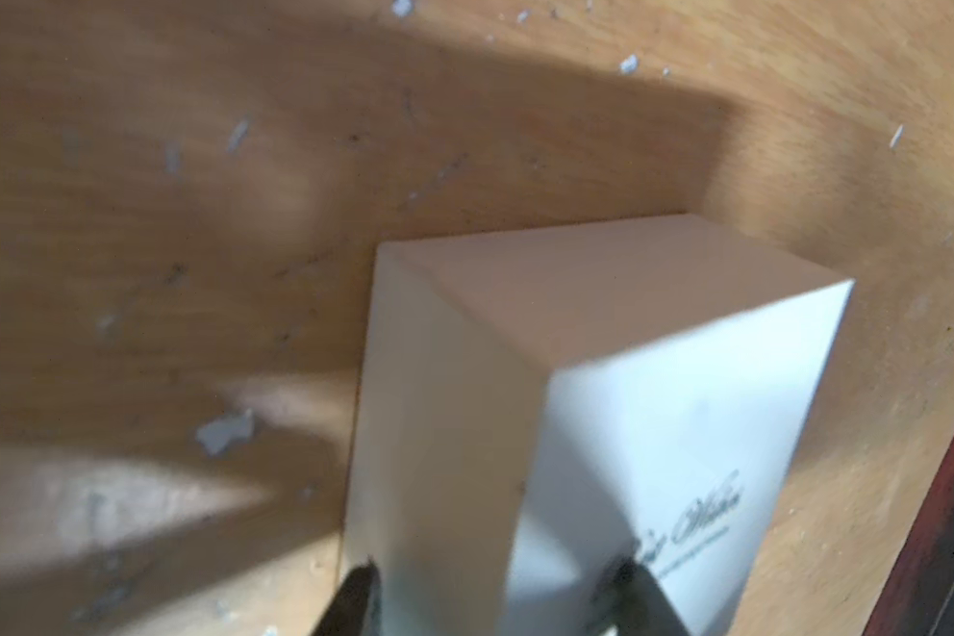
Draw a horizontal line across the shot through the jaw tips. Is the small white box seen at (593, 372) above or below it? Above.
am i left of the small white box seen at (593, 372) Yes.
